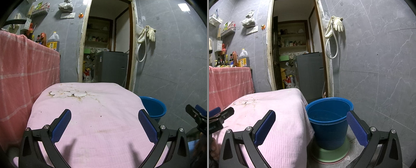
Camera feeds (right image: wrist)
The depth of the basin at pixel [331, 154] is 37.3cm.
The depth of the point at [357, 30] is 58.5cm.
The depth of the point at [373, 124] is 53.9cm.
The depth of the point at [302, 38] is 210.7cm.
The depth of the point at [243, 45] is 70.6cm.
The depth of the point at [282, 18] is 168.0cm.
